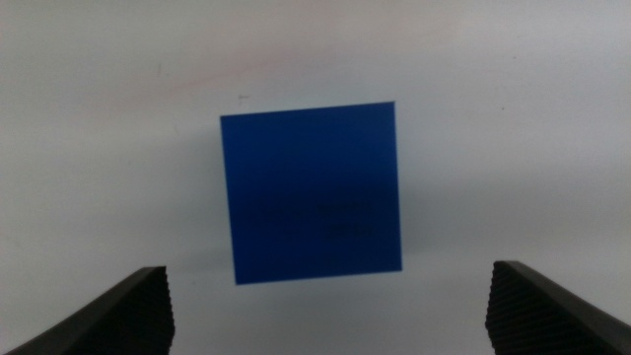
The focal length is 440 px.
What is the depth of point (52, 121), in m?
0.170
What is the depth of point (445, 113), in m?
0.170
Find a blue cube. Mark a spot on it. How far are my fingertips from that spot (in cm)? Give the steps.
Where the fingertips would meet: at (336, 300), depth ≈ 11.9 cm
Blue cube: at (313, 192), depth ≈ 12.8 cm
Ahead = object depth − fingertip depth = 12.8 − 11.9 = 0.9 cm
Right of the fingertips ≈ -0.6 cm
Down from the fingertips ≈ -2.8 cm
Total distance = √(ahead² + right² + down²) = √(0.9² + (-0.6)² + (-2.8)²) = 3.0 cm
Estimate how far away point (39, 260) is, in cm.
17.6
